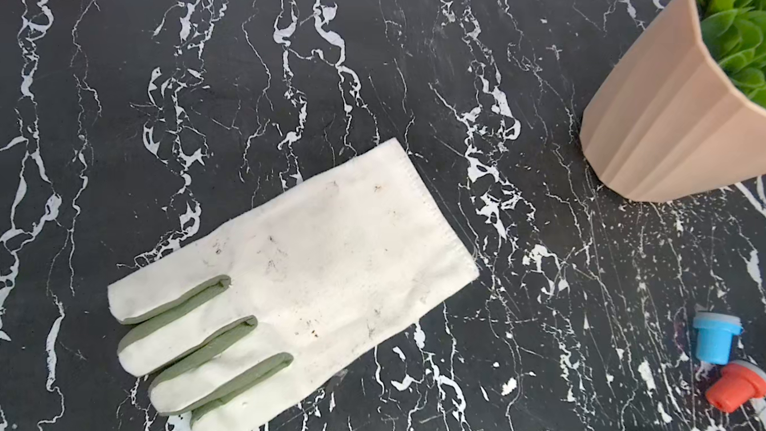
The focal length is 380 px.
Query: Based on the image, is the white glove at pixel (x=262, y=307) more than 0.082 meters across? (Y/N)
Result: Y
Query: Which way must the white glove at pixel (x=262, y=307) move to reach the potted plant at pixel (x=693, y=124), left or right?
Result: right
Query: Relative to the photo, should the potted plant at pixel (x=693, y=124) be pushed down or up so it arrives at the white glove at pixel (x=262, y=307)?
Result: down
